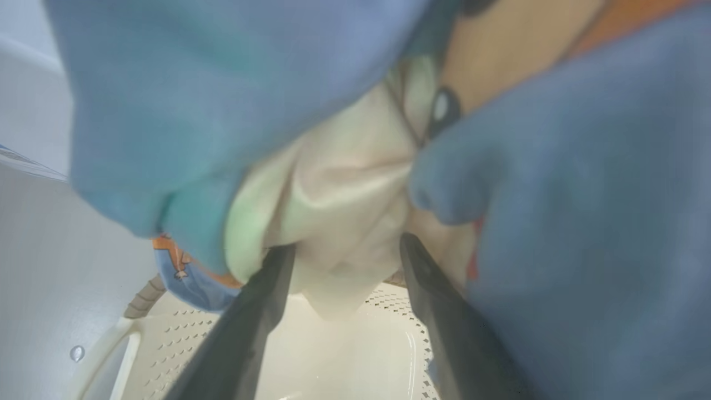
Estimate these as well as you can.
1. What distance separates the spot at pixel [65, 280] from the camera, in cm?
Approx. 26.0 cm
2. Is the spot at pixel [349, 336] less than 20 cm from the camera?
No
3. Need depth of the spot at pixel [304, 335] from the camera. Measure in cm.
Approx. 31.3 cm
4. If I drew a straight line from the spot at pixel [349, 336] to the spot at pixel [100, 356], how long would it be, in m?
Approx. 0.233 m
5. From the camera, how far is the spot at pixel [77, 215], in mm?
Approx. 277 mm
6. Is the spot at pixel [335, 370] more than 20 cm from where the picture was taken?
Yes
